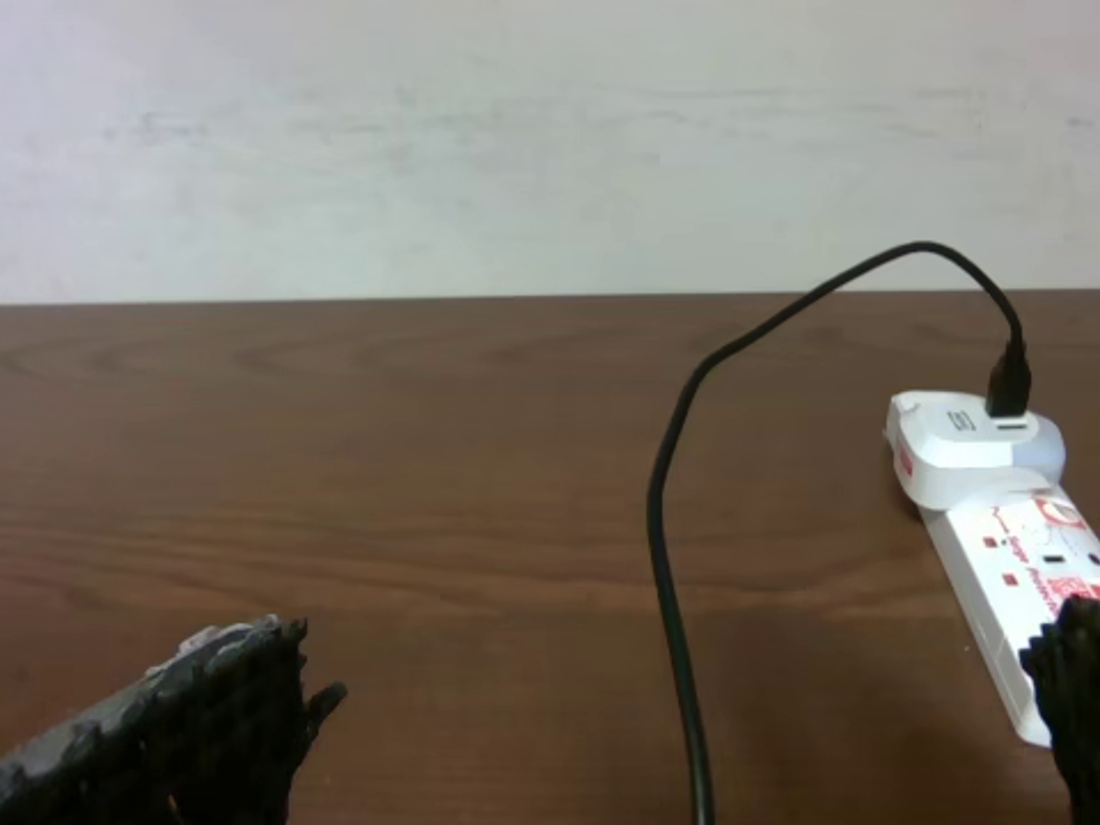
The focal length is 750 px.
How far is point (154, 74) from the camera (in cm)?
54.6
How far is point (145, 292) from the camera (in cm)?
64.1
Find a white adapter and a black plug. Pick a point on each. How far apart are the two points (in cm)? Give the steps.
White adapter: pixel (977, 461), depth ≈ 32.8 cm
Black plug: pixel (1009, 390), depth ≈ 33.4 cm
Gap across the image ≈ 3.6 cm
Depth gap = 33.4 - 32.8 = 0.6 cm
Total distance = √(gap across the image² + depth gap²) = √(3.6² + 0.6²) = 3.6 cm
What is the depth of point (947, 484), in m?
0.333
